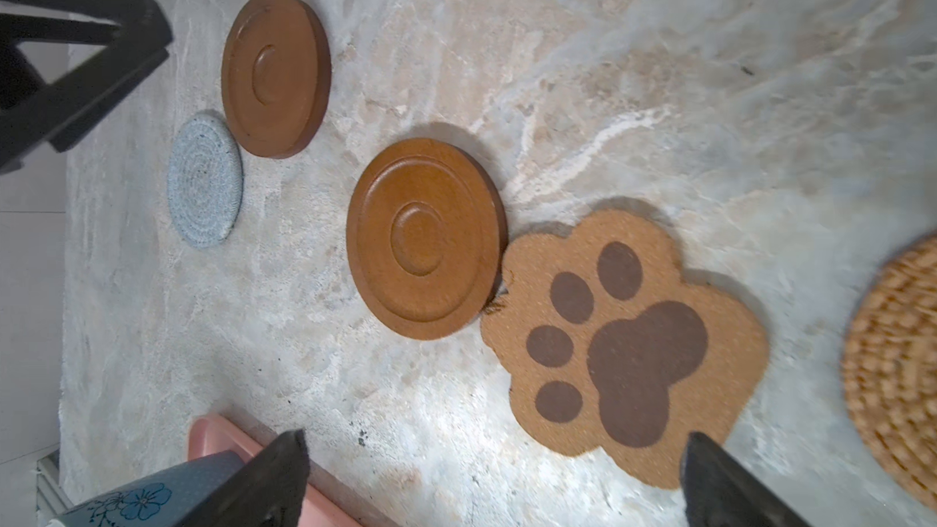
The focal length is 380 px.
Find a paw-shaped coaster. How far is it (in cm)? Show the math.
Position in the image: (631, 353)
Edge pixels: (531, 435), (680, 274)
Size in pixels = sqrt((680 - 531)^2 + (435 - 274)^2) = 219 px
Real size: about 10.6 cm
Distance = focal length * real size / size in pixels = 380 * 10.6 / 219 = 18.4 cm
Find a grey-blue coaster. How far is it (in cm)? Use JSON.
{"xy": [204, 160], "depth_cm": 32.9}
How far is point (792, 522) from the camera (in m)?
0.065
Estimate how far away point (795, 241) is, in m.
0.152
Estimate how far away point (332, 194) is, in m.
0.271
